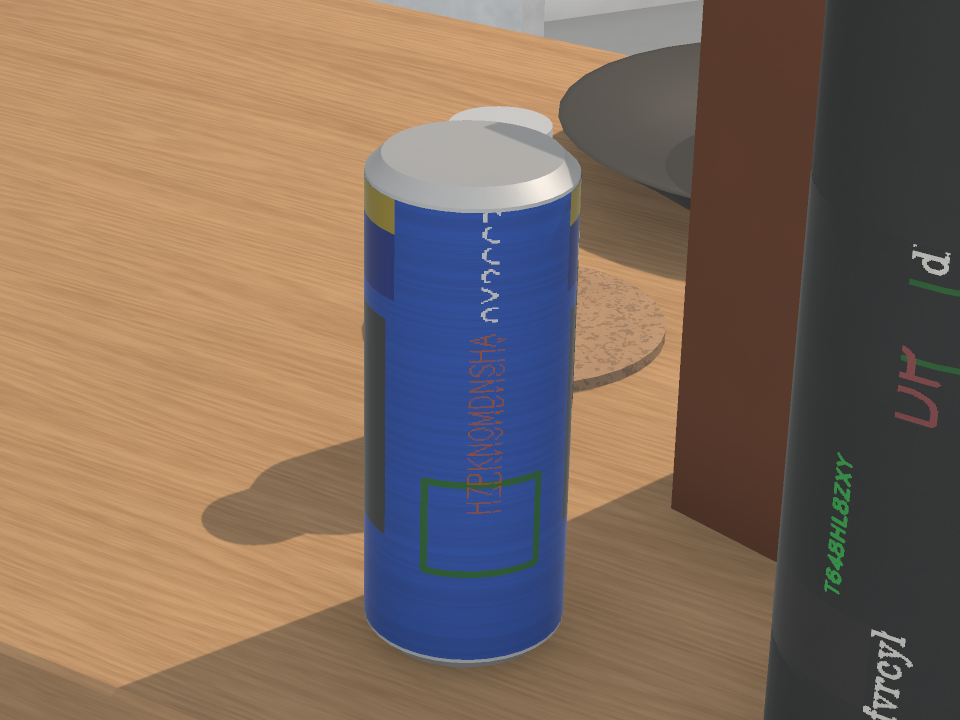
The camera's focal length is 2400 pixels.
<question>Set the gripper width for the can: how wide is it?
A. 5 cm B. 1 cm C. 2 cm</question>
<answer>A</answer>
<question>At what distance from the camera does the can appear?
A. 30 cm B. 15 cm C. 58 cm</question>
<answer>C</answer>
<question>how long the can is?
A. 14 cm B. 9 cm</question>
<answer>A</answer>
